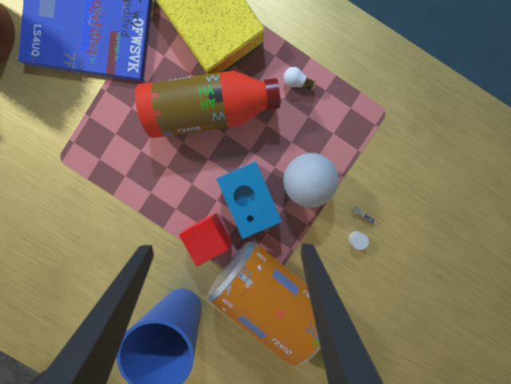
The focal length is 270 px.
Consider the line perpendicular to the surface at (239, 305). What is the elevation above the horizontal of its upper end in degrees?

74 deg.

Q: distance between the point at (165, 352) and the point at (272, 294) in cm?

13.3 cm.

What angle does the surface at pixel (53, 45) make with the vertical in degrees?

90 deg.

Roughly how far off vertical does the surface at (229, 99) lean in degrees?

75 deg.

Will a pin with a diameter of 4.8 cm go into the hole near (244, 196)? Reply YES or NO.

NO.

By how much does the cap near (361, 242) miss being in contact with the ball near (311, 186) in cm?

5.7 cm.

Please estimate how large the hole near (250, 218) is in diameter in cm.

0.7 cm.

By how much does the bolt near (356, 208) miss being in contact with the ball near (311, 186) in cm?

4.0 cm.

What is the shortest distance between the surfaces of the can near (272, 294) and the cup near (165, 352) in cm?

2.2 cm.

